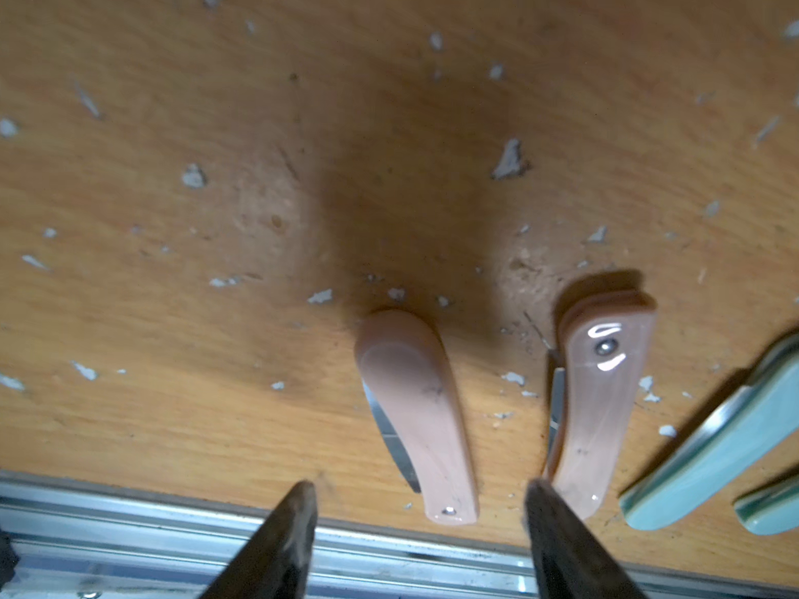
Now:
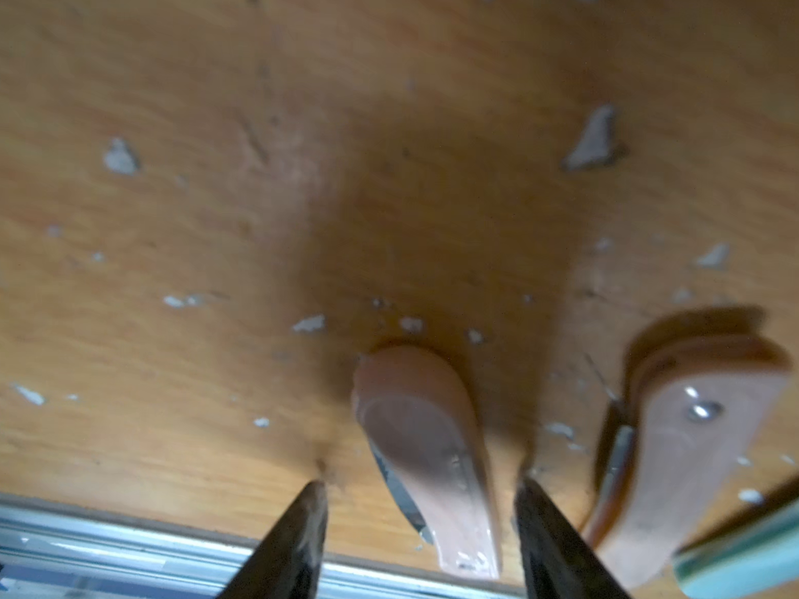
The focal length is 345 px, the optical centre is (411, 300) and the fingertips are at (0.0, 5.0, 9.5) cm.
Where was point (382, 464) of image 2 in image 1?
[376, 411]
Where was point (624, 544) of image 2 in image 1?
[571, 470]
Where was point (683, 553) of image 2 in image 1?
[625, 492]
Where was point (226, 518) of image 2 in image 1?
[239, 488]
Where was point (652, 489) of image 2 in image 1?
[583, 417]
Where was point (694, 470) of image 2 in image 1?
[610, 397]
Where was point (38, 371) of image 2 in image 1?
[97, 349]
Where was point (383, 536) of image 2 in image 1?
[377, 495]
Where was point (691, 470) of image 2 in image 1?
[607, 398]
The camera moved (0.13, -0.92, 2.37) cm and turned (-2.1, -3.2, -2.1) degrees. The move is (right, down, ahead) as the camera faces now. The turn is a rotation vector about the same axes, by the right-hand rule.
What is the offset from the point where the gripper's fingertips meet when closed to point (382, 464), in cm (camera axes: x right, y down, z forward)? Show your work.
Match in image 1: (376, 411)
Lens distortion: small
Without the rotation = (376, 411) rotated by (2.1, 3.2, 2.1) degrees = (392, 396)
Parallax in y = 396 - 464 = -68 px
Pixels from centre = 396 - 300 = 96 px
Depth = (focal length * move down - pixels from centre * move ahead) / parallax = (345 * (-0.92) - 96 * 2.37) / (-68) = (-317.4 - 227.52) / (-68) = -544.92 / (-68) = 8.0 cm
Right of the camera ~ -0.7 cm
Down from the camera ~ 3.6 cm
Offset = (right, down, depth) - fingertips = (-0.7, 3.6, 8.0) - (0.0, 5.0, 9.5) = (-0.7, -1.4, -1.5) cm
Would the fingertips close on that exact spot? no
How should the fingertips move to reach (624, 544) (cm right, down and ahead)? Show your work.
Match in image 1: (571, 470)
Lens distortion: small
Without the rotation = (571, 470) rotated by (2.1, 3.2, 2.1) degrees = (586, 465)
Parallax in y = 465 - 544 = -79 px
Pixels from centre = 465 - 300 = 165 px
Depth = (focal length * move down - pixels from centre * move ahead) / parallax = (345 * (-0.92) - 165 * 2.37) / (-79) = (-317.4 - 391.05) / (-79) = -708.45 / (-79) = 9.0 cm
Right of the camera ~ 5.6 cm
Down from the camera ~ 5.9 cm
Offset = (right, down, depth) - fingertips = (5.6, 5.9, 9.0) - (0.0, 5.0, 9.5) = (5.6, 0.9, -0.5) cm
Would the fingertips close on that exact spot? no
